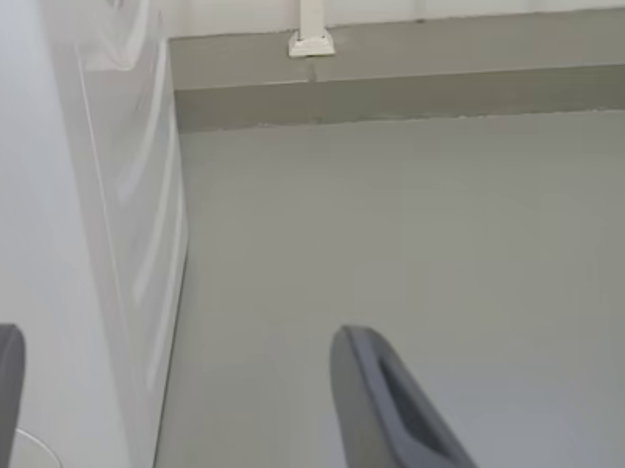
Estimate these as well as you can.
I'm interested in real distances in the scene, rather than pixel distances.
- For the log: distance between the spot at pixel (491,40) and the spot at pixel (564,90)?
- 5.3 in
- Give an estimate of the distance between the spot at pixel (543,390) and the spot at pixel (191,130).
- 24.2 in
- Which is nearer in depth, the spot at pixel (543,390) or the spot at pixel (191,130)?
- The spot at pixel (543,390)
- The spot at pixel (564,90) and the spot at pixel (420,345): which of them is farther from the lens?
- The spot at pixel (564,90)
- Estimate the camera's range to the spot at pixel (333,246).
- 34.5 in
- What is the distance between the camera and the spot at pixel (491,40)?
- 47.4 in
- What is the depth value of the spot at pixel (139,216)?
- 22.2 in
